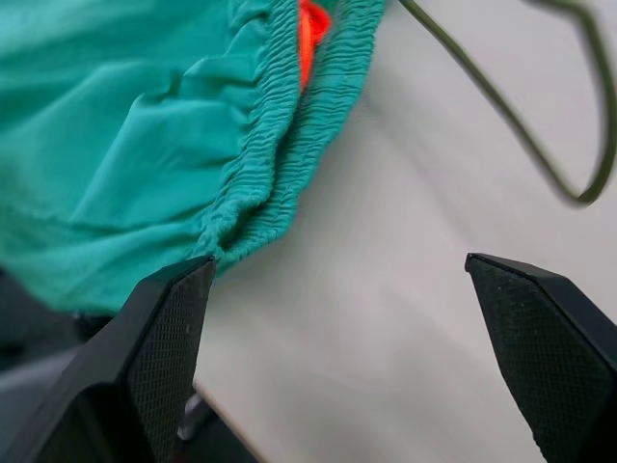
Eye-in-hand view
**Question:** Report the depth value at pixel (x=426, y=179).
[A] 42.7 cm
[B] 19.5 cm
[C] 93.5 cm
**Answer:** [B] 19.5 cm

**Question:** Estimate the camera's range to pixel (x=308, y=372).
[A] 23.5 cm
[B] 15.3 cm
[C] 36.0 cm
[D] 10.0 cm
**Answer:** [B] 15.3 cm

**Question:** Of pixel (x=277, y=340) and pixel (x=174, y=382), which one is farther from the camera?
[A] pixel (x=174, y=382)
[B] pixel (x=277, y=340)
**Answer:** [B] pixel (x=277, y=340)

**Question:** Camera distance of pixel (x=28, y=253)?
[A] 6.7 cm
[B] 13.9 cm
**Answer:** [B] 13.9 cm

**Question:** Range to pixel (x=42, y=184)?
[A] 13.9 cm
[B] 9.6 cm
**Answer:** [A] 13.9 cm

